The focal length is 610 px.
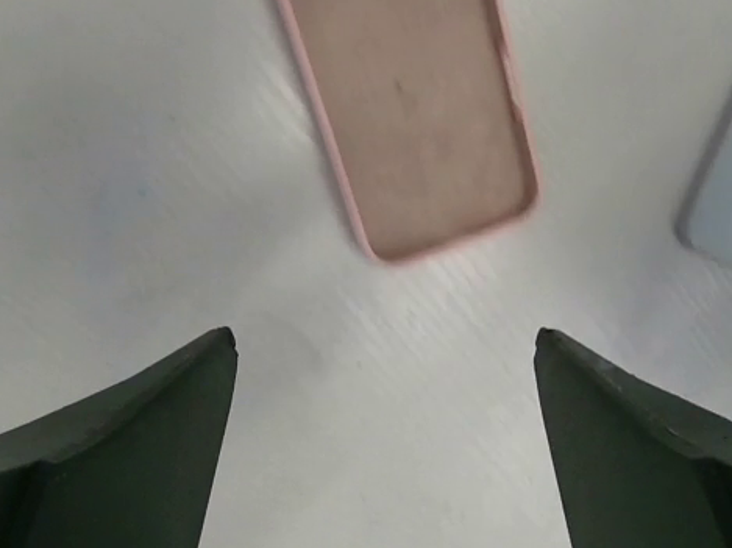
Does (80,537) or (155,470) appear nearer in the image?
(80,537)

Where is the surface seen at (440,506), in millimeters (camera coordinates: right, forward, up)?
(34, 278, -106)

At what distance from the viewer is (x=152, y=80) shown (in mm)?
207

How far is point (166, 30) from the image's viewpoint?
20.4cm

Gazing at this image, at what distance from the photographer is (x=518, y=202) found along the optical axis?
0.24 m

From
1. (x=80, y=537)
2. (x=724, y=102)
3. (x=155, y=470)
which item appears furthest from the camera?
(x=724, y=102)

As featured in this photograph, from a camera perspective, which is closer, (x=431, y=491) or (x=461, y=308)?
(x=461, y=308)

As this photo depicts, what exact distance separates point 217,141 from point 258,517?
0.15 m

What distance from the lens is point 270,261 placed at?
0.23 meters

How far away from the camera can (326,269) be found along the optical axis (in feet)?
0.78

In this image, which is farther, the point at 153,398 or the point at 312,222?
the point at 312,222

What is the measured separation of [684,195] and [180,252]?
0.21m

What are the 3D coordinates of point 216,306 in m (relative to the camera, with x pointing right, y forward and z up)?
(-0.056, 0.232, -0.012)

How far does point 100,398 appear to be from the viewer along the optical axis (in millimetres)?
100

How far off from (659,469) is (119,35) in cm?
20.0

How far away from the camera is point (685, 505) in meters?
0.07

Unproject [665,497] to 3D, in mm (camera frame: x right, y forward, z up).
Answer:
(39, 78, -29)

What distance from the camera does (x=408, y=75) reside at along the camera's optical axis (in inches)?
8.74

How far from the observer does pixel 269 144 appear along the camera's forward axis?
220 mm

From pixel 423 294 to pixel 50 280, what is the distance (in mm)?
138

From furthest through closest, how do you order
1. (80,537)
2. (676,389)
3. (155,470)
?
(676,389) > (155,470) > (80,537)

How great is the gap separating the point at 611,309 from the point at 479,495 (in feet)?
0.34

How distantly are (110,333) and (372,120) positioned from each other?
123 millimetres
